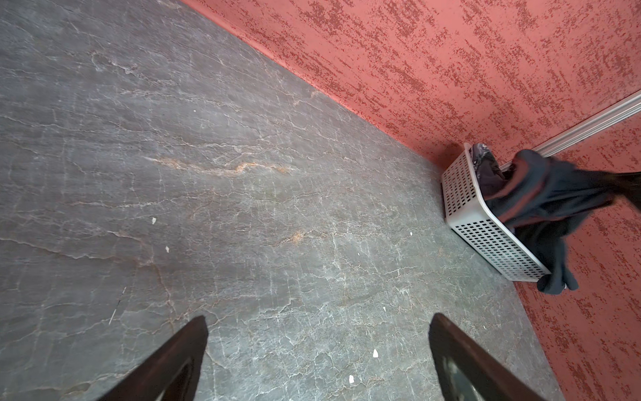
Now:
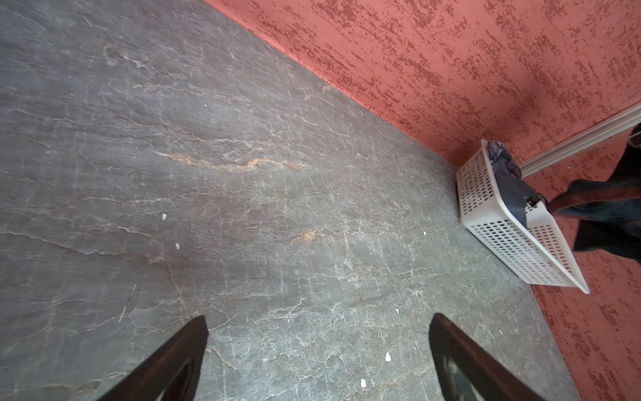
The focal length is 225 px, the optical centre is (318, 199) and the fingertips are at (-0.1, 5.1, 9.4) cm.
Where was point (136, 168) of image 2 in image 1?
[125, 173]
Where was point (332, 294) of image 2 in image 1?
[321, 293]
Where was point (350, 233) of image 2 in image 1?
[338, 234]
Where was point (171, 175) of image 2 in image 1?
[160, 180]
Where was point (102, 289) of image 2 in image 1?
[92, 292]
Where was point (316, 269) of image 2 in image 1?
[305, 270]
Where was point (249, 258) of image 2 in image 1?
[238, 260]
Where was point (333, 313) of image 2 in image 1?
[321, 312]
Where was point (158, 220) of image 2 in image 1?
[148, 224]
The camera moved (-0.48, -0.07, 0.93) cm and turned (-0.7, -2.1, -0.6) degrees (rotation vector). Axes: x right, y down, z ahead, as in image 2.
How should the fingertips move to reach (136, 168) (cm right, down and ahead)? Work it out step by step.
In image 1: (125, 173)
Lens distortion: small
Corrected for the turn = (125, 173) rotated by (0.7, 2.1, 0.6) degrees = (139, 169)
Shift in x = 139 − 136 = 3 px, too small to triangulate
Estimated depth ≈ 21.4 cm
Right of the camera ≈ -17.3 cm
Down from the camera ≈ -2.7 cm
From the fingertips = (right, down, depth) − fingertips = (-17.3, -2.7, 21.4) − (-0.1, 5.1, 9.4) = (-17.2, -7.8, 12.0) cm
If I closed now, would that point be between the fingertips? no
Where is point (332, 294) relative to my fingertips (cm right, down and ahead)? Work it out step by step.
In image 1: (321, 293)
Lens distortion: small
Corrected for the turn = (321, 293) rotated by (0.7, 2.1, 0.6) degrees = (328, 290)
Shift in x = 328 − 332 = -4 px, too small to triangulate
Estimated depth ≈ 27.2 cm
Right of the camera ≈ 1.7 cm
Down from the camera ≈ 10.7 cm
From the fingertips = (right, down, depth) − fingertips = (1.7, 10.7, 27.2) − (-0.1, 5.1, 9.4) = (1.8, 5.6, 17.8) cm
If I closed now, would that point be between the fingertips? no
